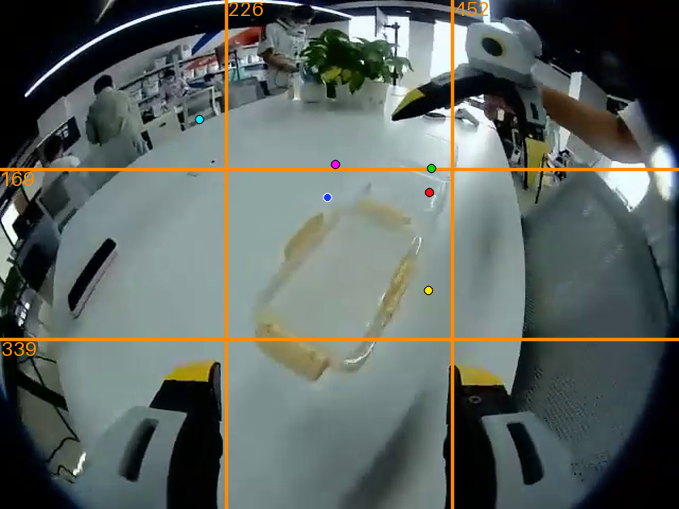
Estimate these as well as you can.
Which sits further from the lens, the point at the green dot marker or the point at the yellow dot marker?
The point at the green dot marker
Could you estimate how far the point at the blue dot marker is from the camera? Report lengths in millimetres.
About 285 mm
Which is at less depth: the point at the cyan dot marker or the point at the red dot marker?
The point at the red dot marker
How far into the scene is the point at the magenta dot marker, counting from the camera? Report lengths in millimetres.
About 346 mm
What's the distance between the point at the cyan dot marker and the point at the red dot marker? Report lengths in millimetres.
About 3232 mm
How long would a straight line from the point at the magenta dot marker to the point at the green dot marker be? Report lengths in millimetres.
About 172 mm
